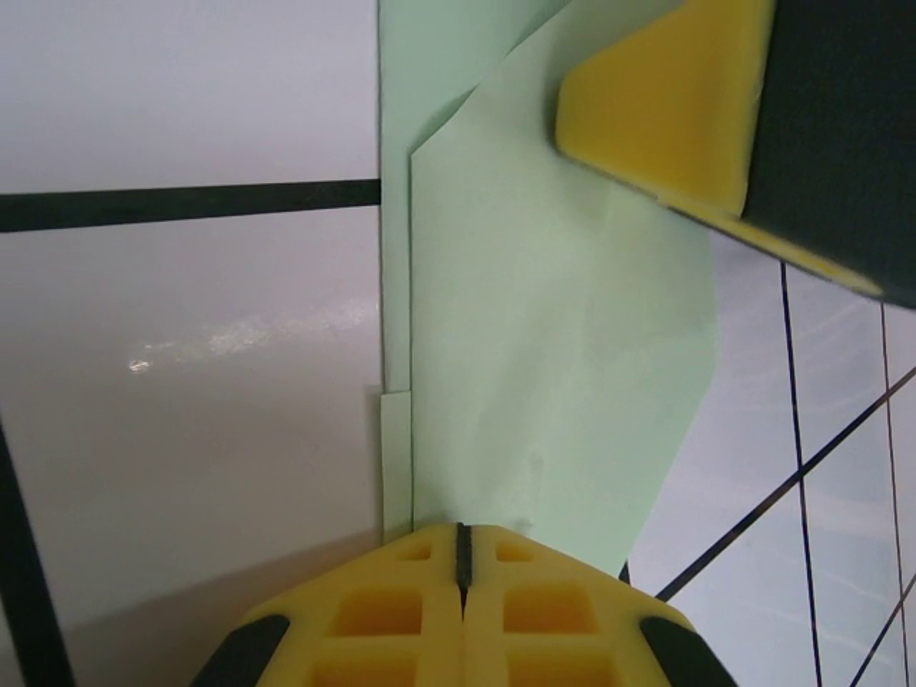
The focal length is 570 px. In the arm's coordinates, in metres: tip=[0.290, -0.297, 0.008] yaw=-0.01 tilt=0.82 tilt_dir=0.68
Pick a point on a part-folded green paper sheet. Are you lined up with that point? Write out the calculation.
Part-folded green paper sheet: pixel (548, 296)
Spot straight below the gripper: (449, 547)
Gap right in the image ≈ 0.024 m
Gap up in the image ≈ 0.045 m
Image right, in the arm's axes = (cos(yaw), sin(yaw)) = (cos(-0.01), sin(-0.01)) = (1.000, -0.010)
Image up, in the arm's axes = (-sin(yaw), cos(yaw)) = (0.010, 1.000)
Move = gap right × image right + gap up × image up = 0.024 × (1.000, -0.010) + 0.045 × (0.010, 1.000) = (0.024, 0.045) m
Goal = tip + move = (0.290, -0.297) + (0.024, 0.045) = (0.314, -0.252) m
Distance to move = √(0.024² + 0.045²) = 0.051 m
Lined up (within 0.02 m)? 0.051 ≥ 0.02, so no
